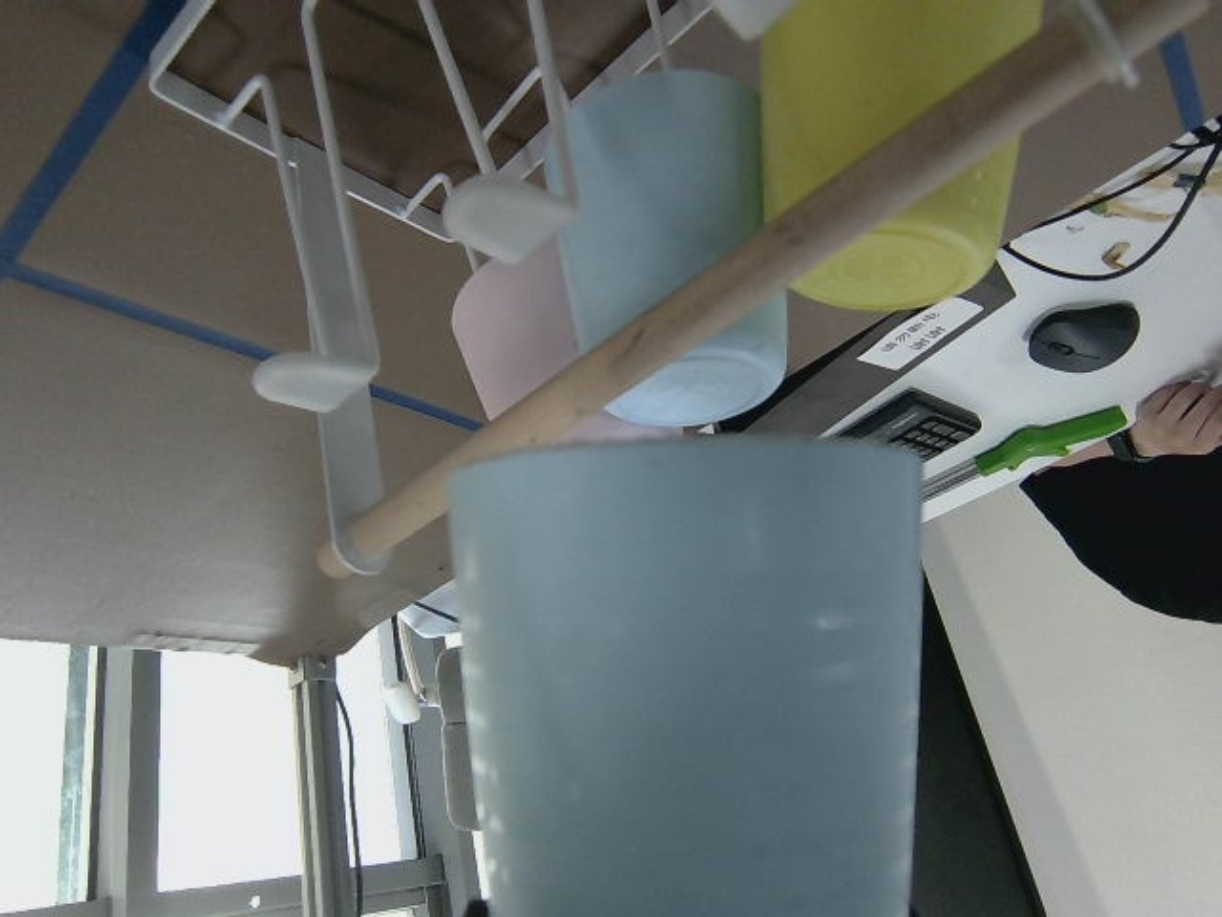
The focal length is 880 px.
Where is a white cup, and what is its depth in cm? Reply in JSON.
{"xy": [694, 610], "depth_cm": 9.8}
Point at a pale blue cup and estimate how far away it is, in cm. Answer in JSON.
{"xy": [663, 142], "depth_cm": 24.4}
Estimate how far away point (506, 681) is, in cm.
10.8
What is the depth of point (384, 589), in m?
0.731
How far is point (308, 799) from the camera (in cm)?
76.0
